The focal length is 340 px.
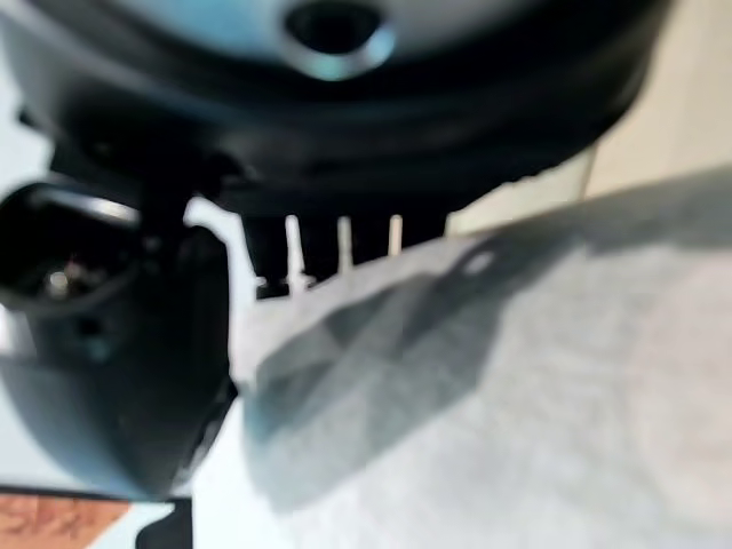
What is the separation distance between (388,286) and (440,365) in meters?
0.02

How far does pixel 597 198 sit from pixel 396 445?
0.06 m

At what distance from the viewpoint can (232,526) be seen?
3.27 inches

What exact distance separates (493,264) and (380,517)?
0.05 metres

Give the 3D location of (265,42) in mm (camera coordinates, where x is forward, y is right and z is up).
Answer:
(43, -12, 30)

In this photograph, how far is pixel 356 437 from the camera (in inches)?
2.61

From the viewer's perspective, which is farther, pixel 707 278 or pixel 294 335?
pixel 294 335

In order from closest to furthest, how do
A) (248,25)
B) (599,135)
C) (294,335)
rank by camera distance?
(248,25) → (599,135) → (294,335)

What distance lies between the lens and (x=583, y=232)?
6.2cm

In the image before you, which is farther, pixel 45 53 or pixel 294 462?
pixel 294 462

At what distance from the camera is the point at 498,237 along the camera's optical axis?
71 millimetres

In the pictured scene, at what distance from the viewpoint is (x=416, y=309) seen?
71 mm

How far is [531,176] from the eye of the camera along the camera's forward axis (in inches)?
2.69

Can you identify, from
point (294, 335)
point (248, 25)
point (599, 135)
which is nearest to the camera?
point (248, 25)

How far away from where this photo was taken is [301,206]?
7.5 cm

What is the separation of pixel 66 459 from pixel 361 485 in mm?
64

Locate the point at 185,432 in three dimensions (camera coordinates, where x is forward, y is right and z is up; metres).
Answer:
(0.080, -0.041, -0.034)

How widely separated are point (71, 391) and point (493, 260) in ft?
0.27

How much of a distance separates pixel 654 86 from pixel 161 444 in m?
0.59

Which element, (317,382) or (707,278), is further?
(317,382)

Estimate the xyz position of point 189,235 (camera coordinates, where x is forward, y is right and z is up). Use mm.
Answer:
(66, -33, 10)

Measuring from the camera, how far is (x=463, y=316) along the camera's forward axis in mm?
66

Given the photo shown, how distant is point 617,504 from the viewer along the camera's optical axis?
4.5 centimetres
